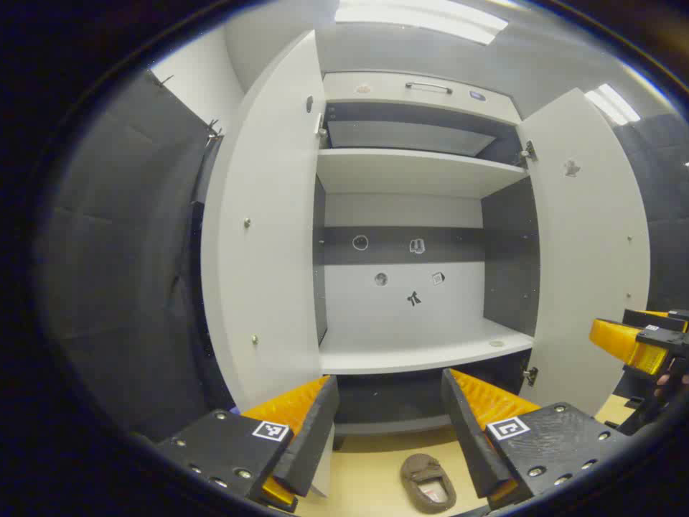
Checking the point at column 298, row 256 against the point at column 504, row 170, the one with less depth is the point at column 298, row 256.
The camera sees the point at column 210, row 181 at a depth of 5 inches.
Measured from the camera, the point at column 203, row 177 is 34 inches away.
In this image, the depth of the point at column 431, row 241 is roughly 23 inches.
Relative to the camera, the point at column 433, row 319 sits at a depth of 23 inches.
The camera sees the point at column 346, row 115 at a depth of 20 inches.
